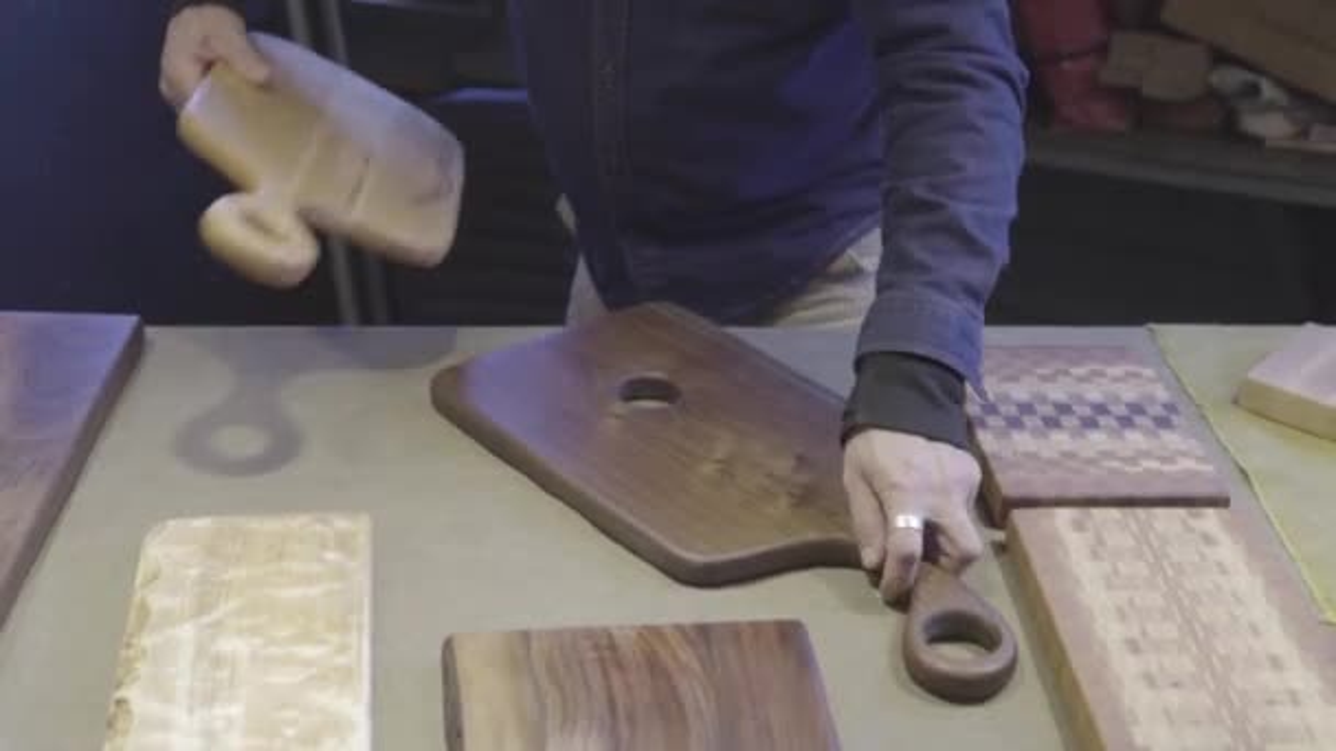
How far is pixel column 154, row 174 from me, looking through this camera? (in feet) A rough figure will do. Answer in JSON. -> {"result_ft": 10}
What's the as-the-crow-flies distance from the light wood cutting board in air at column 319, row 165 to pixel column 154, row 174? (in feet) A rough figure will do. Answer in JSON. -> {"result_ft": 4}
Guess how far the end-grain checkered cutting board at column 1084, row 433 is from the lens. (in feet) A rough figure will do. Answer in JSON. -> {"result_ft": 7}
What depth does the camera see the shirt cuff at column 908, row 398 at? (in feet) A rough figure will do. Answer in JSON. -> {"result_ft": 6}
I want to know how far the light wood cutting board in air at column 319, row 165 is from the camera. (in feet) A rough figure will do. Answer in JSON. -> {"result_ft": 7}
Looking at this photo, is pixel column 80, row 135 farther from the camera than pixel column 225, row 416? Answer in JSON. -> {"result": true}
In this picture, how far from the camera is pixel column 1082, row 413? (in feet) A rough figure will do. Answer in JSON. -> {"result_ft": 7}
